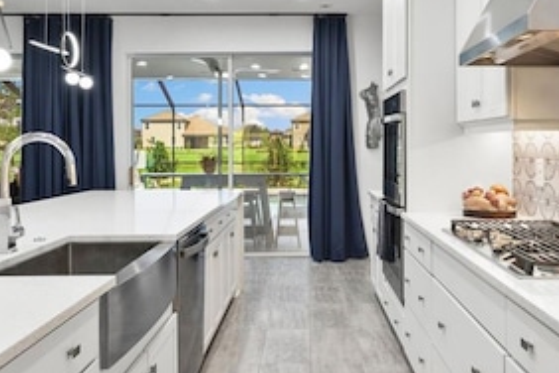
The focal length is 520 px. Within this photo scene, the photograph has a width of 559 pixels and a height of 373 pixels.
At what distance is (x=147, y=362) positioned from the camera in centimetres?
198

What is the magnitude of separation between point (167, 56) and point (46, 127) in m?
1.58

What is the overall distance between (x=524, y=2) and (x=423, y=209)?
157 cm

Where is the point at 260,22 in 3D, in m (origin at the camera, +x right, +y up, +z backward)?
(-0.21, 1.91, -5.91)

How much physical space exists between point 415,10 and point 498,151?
96 cm

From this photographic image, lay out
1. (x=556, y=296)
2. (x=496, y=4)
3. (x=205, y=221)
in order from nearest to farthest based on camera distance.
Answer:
(x=556, y=296), (x=496, y=4), (x=205, y=221)

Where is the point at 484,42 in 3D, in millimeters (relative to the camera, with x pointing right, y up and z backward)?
(793, 558, -1936)

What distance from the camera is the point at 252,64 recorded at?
6090mm

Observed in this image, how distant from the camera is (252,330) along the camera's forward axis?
3.72 m

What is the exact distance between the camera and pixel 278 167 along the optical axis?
6.25m

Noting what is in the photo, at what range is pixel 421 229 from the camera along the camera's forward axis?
2.54m

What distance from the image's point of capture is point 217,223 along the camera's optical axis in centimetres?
346

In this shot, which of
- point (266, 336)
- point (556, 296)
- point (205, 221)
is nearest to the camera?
point (556, 296)

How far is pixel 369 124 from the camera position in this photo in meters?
5.56

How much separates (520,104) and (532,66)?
7.0 inches

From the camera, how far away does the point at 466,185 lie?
3035 millimetres

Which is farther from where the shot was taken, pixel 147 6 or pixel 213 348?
pixel 147 6

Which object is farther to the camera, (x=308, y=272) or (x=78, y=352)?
(x=308, y=272)

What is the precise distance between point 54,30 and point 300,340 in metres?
4.67

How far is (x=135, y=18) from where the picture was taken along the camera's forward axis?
6015mm

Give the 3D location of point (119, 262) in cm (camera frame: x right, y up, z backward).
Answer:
(-71, -33, -239)

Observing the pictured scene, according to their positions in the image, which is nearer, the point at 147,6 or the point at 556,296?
the point at 556,296

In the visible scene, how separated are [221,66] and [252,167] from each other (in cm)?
126
